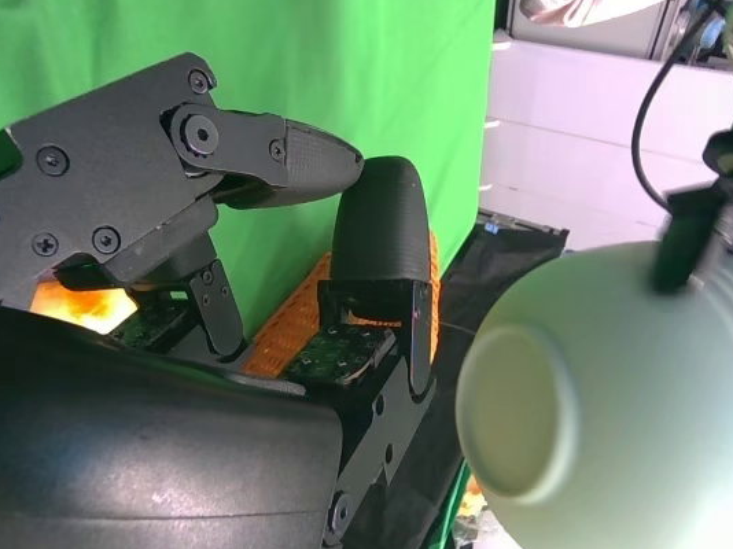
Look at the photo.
Which is closer: the surface at (260, 264), the surface at (463, 103)? Reply in plain English.
The surface at (260, 264) is in front.
Which is closer: the surface at (139, 177), the surface at (490, 217)? Reply in plain English.
The surface at (139, 177) is in front.
Which is closer: the surface at (339, 98), the surface at (77, 412)? Reply in plain English.
The surface at (77, 412) is in front.
Let me know the depth of the surface at (463, 139). Report lengths in m. Reply in plain English.
It's 0.669 meters away.
How distant is the surface at (463, 139) from the surface at (463, 103)? Report lengths in m. Reply in plain English.
About 0.054 meters, straight-line.
Give an estimate of the distance between the surface at (339, 98) and the surface at (139, 177). Report lengths in m. Reply in plain English.
Around 0.329 meters.
